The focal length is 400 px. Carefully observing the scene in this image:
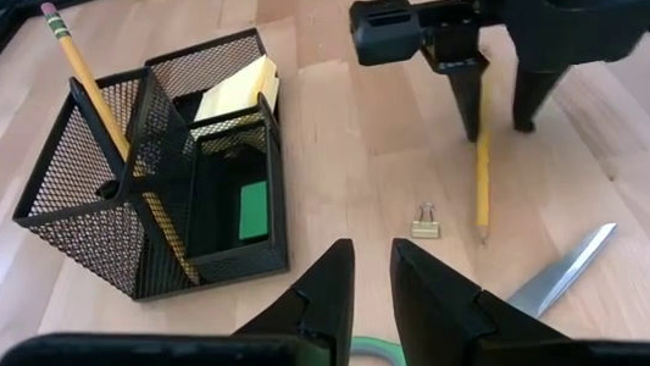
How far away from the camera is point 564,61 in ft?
0.566

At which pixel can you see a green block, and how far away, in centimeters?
[254,209], 26.6 centimeters

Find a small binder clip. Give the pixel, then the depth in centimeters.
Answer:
[426, 222], 24.3 centimeters

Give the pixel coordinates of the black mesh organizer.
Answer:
(155, 199)

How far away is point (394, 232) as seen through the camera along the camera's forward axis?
246mm

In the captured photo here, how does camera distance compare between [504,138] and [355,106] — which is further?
[355,106]

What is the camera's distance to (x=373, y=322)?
0.213 m

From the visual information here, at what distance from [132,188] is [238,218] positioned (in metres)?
0.090

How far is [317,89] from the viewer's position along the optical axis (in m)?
0.351

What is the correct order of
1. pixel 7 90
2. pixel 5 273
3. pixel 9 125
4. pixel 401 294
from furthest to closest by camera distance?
1. pixel 7 90
2. pixel 9 125
3. pixel 5 273
4. pixel 401 294

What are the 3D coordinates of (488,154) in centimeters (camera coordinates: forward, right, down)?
(26.6, 11.1, -1.9)

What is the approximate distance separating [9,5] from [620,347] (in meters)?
0.836

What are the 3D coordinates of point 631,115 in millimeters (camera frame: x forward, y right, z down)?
(261, 206, -45)

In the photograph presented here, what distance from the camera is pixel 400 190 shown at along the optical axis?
10.40 inches

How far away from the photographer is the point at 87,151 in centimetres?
23.0

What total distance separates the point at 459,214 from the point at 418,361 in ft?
0.594

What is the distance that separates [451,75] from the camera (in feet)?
0.767

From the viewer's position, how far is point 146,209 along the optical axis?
0.205m

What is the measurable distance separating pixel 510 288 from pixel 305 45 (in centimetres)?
29.7
